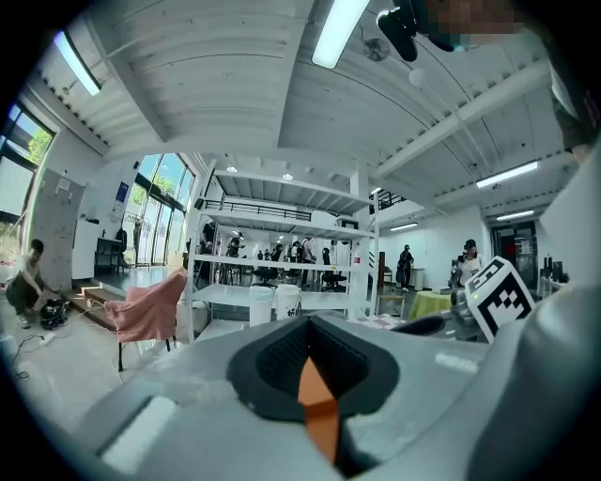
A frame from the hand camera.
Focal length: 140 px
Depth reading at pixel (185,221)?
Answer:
520 cm
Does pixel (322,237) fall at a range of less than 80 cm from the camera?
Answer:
No
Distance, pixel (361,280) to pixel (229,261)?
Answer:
175 cm
